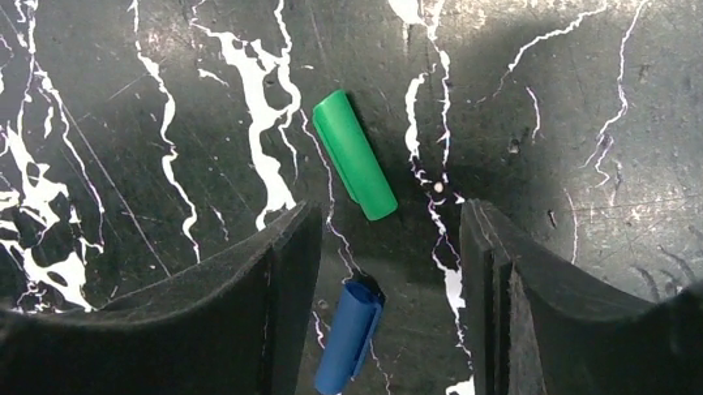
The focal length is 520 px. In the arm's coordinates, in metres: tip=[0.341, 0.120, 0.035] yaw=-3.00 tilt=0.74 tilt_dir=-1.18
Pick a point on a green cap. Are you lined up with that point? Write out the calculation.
Green cap: pixel (354, 172)
Spot straight below the gripper: (405, 190)
Gap right in the picture: about -0.014 m
Gap up in the picture: about 0.007 m
Picture right, in the arm's axes = (cos(yaw), sin(yaw)) = (cos(-3.00), sin(-3.00)) = (-0.990, -0.141)
Picture up, in the arm's axes = (-sin(yaw), cos(yaw)) = (0.141, -0.990)
Move = gap right * picture right + gap up * picture up = -0.014 * (-0.990, -0.141) + 0.007 * (0.141, -0.990) = (0.015, -0.005) m
Goal = tip + move = (0.341, 0.120) + (0.015, -0.005) = (0.356, 0.115) m
Distance to move = sqrt(0.015^2 + (-0.005)^2) = 0.016 m
Lined up (within 0.02 m)? 0.016 < 0.02, so yes
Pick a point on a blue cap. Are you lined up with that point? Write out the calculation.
Blue cap: pixel (350, 335)
Spot straight below the gripper: (405, 190)
Gap right in the picture: about -0.017 m
Gap up in the picture: about -0.050 m
Picture right, in the arm's axes = (cos(yaw), sin(yaw)) = (cos(-3.00), sin(-3.00)) = (-0.990, -0.141)
Picture up, in the arm's axes = (-sin(yaw), cos(yaw)) = (0.141, -0.990)
Move = gap right * picture right + gap up * picture up = -0.017 * (-0.990, -0.141) + (-0.050) * (0.141, -0.990) = (0.010, 0.052) m
Goal = tip + move = (0.341, 0.120) + (0.010, 0.052) = (0.351, 0.172) m
Distance to move = sqrt(0.010^2 + 0.052^2) = 0.053 m
Lined up (within 0.02 m)? 0.053 >= 0.02, so no
